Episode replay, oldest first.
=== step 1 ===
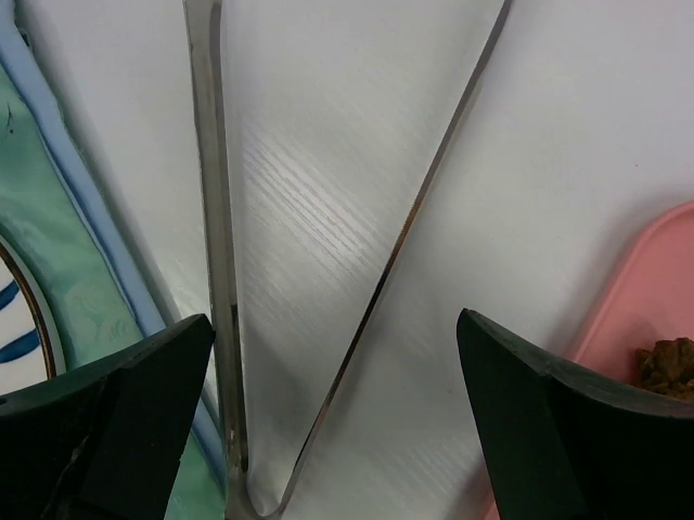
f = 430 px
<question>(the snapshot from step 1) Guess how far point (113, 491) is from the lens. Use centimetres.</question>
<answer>9 cm.</answer>
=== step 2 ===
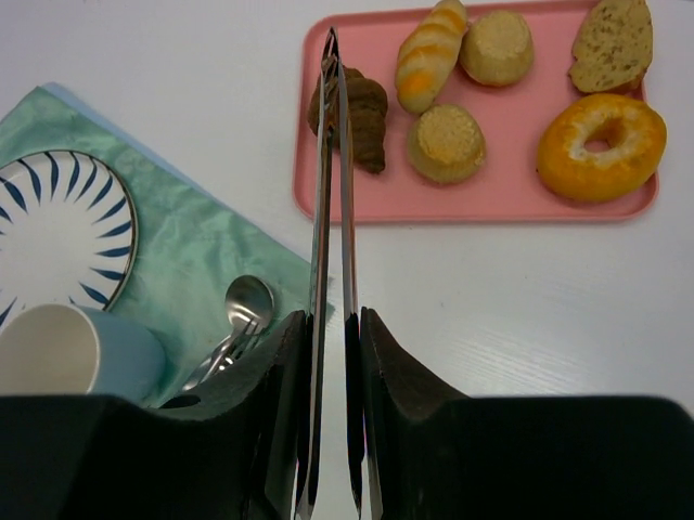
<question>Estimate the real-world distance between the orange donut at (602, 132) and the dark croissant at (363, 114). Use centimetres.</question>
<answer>20 cm.</answer>
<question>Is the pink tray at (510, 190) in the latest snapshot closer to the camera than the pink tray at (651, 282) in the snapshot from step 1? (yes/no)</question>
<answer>No.</answer>
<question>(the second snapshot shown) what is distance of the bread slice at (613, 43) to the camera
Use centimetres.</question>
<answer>36 cm.</answer>
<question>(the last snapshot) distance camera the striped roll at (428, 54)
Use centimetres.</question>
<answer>34 cm.</answer>
